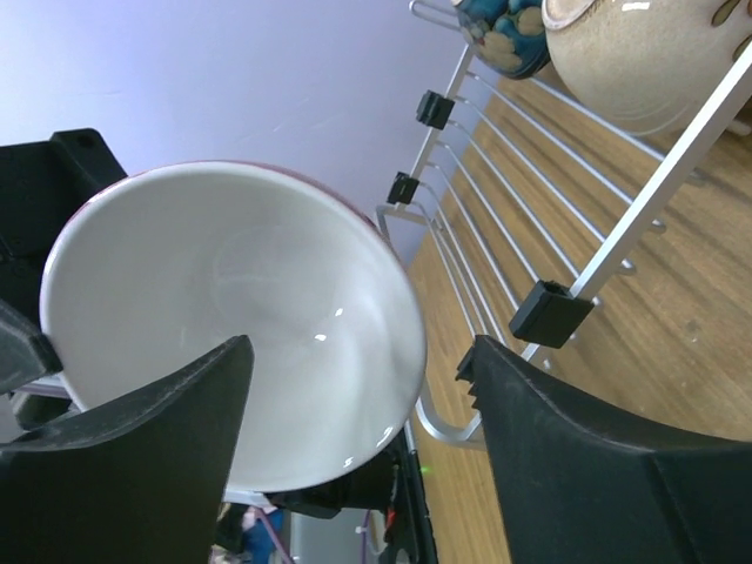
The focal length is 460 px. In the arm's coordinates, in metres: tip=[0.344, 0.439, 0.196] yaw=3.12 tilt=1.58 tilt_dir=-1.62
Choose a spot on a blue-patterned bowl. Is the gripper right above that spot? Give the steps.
Blue-patterned bowl: at (505, 32)
Spot straight below the gripper: (366, 346)
Offset right in the picture ≈ 0.041 m
Offset up in the picture ≈ 0.254 m
Picture right, in the arm's axes = (cos(yaw), sin(yaw)) = (cos(3.12), sin(3.12)) = (-1.000, 0.022)
Picture up, in the arm's axes = (-sin(yaw), cos(yaw)) = (-0.022, -1.000)
Move = offset right · picture right + offset up · picture up = 0.041 · (-1.000, 0.022) + 0.254 · (-0.022, -1.000) = (-0.047, -0.253) m
Target = tip + move = (0.344, 0.439) + (-0.047, -0.253) = (0.297, 0.186) m
Length of the move = √((-0.047)² + (-0.253)²) = 0.257 m
Lined up (within 0.02 m)? 0.257 ≥ 0.02, so no
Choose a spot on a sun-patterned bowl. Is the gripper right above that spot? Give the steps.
Sun-patterned bowl: at (643, 64)
Spot straight below the gripper: (366, 346)
Offset right in the picture ≈ 0.086 m
Offset up in the picture ≈ 0.100 m
Picture right, in the arm's axes = (cos(yaw), sin(yaw)) = (cos(3.12), sin(3.12)) = (-1.000, 0.022)
Picture up, in the arm's axes = (-sin(yaw), cos(yaw)) = (-0.022, -1.000)
Move = offset right · picture right + offset up · picture up = 0.086 · (-1.000, 0.022) + 0.100 · (-0.022, -1.000) = (-0.088, -0.098) m
Target = tip + move = (0.344, 0.439) + (-0.088, -0.098) = (0.256, 0.341) m
Length of the move = √((-0.088)² + (-0.098)²) = 0.132 m
Lined up (within 0.02 m)? 0.132 ≥ 0.02, so no
